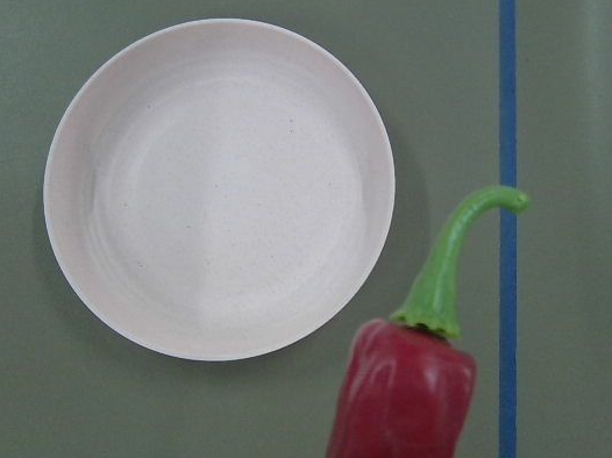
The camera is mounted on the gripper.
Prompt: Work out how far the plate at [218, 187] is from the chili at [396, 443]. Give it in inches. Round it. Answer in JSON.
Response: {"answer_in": 10}

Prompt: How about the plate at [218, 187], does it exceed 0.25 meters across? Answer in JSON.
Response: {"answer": false}

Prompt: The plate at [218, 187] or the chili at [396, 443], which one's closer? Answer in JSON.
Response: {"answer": "chili"}

